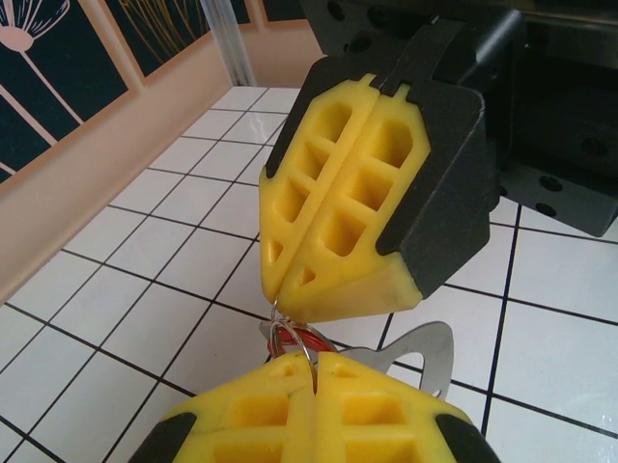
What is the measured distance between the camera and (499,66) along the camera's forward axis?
0.084 meters

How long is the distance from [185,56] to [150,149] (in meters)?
0.208

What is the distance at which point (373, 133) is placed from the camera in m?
0.093

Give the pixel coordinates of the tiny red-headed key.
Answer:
(311, 339)

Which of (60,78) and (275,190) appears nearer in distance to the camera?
(275,190)

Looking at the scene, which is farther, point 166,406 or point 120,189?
point 120,189

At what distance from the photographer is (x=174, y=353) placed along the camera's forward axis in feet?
1.352

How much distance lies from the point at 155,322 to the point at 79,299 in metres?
0.132

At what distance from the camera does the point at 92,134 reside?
62.4cm

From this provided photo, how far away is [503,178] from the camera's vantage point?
123 millimetres

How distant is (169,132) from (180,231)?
0.305m

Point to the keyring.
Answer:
[425, 349]

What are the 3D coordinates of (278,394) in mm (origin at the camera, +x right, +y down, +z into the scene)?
(-5, 30, 71)

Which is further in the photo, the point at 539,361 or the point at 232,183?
the point at 232,183

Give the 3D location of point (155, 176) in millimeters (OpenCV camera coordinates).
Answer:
(-264, -101, 664)

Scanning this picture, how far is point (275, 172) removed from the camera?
110mm

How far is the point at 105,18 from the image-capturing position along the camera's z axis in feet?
1.999

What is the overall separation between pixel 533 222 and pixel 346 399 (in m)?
0.442

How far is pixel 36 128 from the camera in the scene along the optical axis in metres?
0.550
